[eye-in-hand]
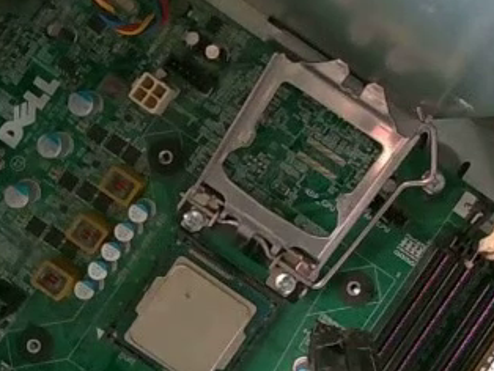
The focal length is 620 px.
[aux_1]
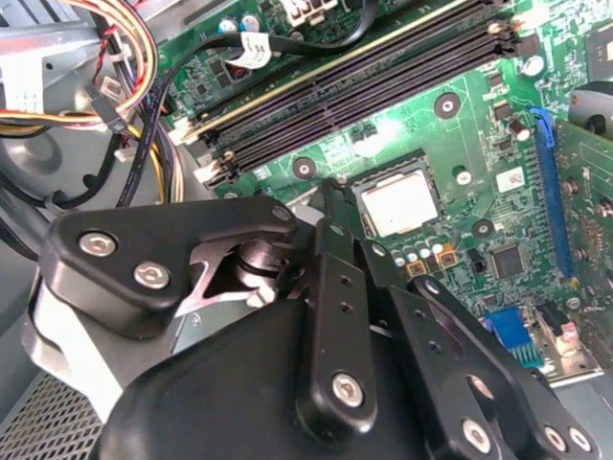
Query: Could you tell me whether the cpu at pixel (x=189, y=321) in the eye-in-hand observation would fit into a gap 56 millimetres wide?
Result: yes
